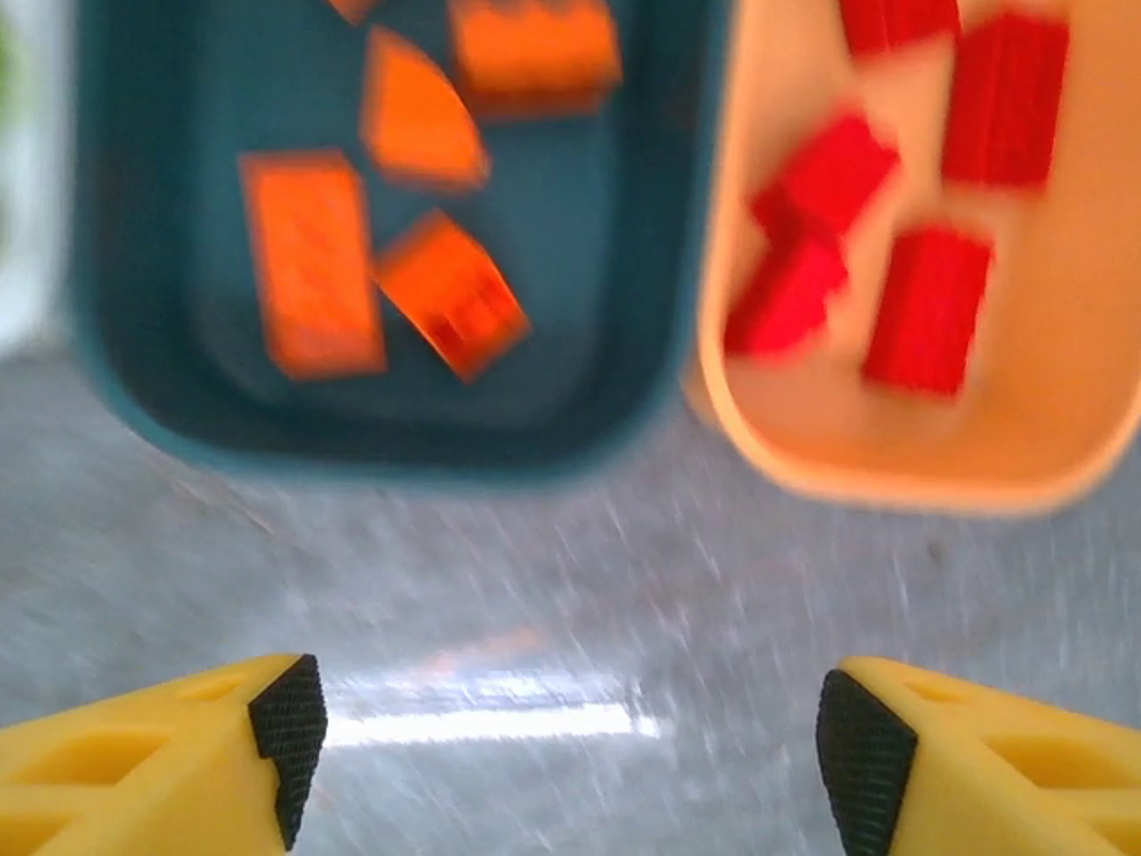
Passing an item from the spot of the red legos at column 927, row 304 to the spot of the orange legos at column 312, row 259, which image direction does it move: right or left?
Left
If the orange legos at column 312, row 259 were pushed sideways until it fit snugly against the red legos at column 927, row 304, which way would it travel in the photo, left or right?
Right
After flipping this image so top swaps with bottom, is the dark teal tub at column 393, row 446 on the right or left?
Left
Would turning the camera to the right make the dark teal tub at column 393, row 446 drift toward the edge of the frame?
Yes
